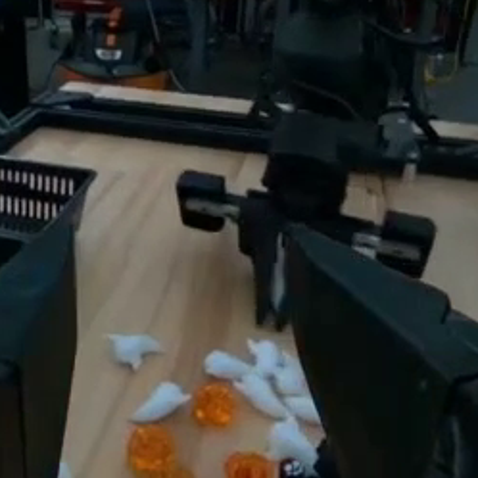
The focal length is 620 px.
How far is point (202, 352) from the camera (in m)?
0.377
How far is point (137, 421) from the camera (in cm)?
32.6
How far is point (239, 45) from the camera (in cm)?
358.9
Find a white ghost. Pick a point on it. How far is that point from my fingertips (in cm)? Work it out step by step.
Where the fingertips would meet: at (213, 262), depth ≈ 11.0 cm
White ghost: at (166, 398), depth ≈ 33.3 cm
Ahead = object depth − fingertip depth = 33.3 − 11.0 = 22.3 cm
Right of the fingertips ≈ -0.5 cm
Down from the fingertips ≈ 11.2 cm
Straight-line distance = √(ahead² + right² + down²) = √(22.3² + (-0.5)² + 11.2²) = 25.0 cm
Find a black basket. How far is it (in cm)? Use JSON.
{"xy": [4, 194], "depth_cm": 51.3}
